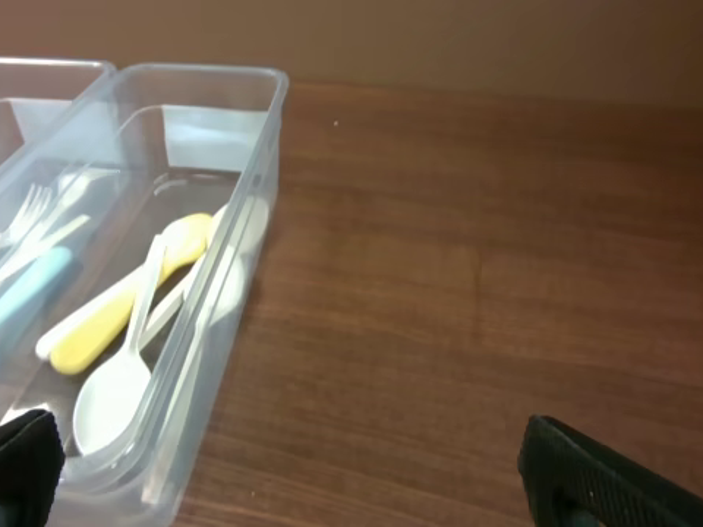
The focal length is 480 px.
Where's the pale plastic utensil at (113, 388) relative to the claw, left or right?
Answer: Left
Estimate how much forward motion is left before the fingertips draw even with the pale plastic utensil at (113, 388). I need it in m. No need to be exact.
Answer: 0.13 m
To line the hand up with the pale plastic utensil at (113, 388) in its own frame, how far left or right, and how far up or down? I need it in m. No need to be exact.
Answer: Left 0.10 m, then down 0.10 m
